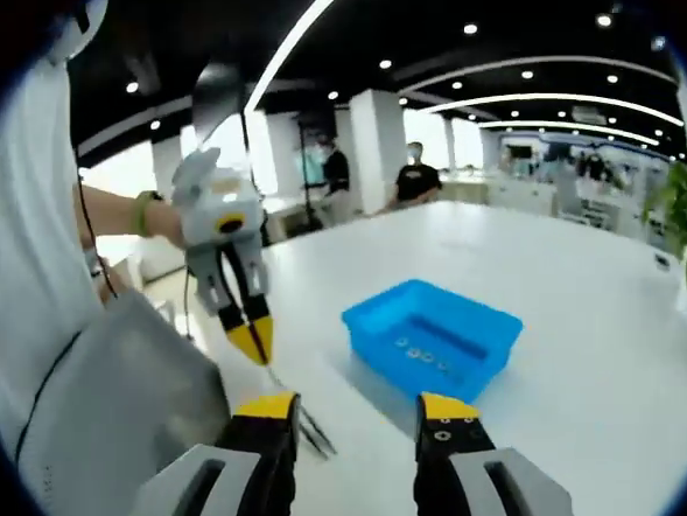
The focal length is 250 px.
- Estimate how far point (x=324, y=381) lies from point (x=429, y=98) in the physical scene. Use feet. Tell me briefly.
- The actual distance between point (x=429, y=98) and point (x=324, y=381) is close to 17.0 feet.
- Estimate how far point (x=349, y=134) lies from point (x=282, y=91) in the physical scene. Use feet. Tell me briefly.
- The actual distance between point (x=282, y=91) and point (x=349, y=134) is close to 5.1 feet.
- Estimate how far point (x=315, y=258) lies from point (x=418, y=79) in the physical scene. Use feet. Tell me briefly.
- The actual distance between point (x=418, y=79) and point (x=315, y=258) is close to 13.4 feet.
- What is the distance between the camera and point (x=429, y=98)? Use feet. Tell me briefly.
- The z-distance from the camera to point (x=429, y=98) is 12.8 feet.
